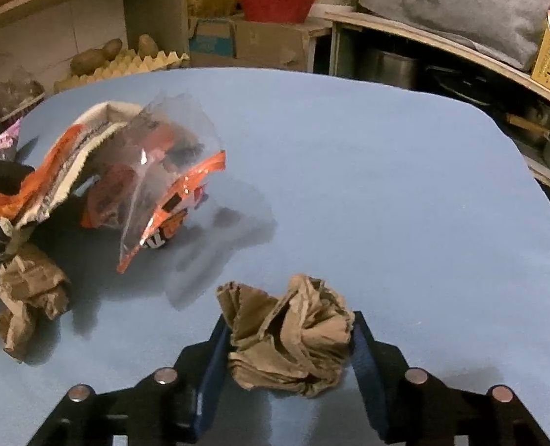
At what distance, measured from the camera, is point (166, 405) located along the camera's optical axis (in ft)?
0.197

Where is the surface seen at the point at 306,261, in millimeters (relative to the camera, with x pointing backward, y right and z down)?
(-158, 16, 20)

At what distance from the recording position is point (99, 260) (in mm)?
158

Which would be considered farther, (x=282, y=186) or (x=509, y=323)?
(x=282, y=186)

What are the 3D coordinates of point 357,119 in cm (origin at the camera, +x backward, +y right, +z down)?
(-27.3, 7.8, -10.1)

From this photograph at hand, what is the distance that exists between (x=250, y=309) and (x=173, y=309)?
0.059 m

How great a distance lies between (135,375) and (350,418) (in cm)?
9.6

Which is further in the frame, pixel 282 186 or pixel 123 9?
pixel 123 9

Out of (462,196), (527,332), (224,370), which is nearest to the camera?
(224,370)

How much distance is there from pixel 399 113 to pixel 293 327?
0.934ft

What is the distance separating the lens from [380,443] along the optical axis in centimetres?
9.2

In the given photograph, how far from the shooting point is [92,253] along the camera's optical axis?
16.1 cm

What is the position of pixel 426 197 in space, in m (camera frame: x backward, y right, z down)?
(-0.196, 0.108, -0.019)

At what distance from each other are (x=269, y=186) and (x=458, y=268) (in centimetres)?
13.1

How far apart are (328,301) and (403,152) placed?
18.5 cm

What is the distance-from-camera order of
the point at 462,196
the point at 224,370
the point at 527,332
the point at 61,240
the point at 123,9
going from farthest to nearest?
the point at 123,9
the point at 462,196
the point at 61,240
the point at 527,332
the point at 224,370

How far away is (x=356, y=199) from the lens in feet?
0.633

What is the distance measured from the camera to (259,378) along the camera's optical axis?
95mm

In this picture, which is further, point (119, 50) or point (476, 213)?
point (119, 50)

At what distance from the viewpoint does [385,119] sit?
0.912 feet

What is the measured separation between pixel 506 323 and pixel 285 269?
130 mm

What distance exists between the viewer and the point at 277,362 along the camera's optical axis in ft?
0.302

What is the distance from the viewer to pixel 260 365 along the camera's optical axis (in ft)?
0.301
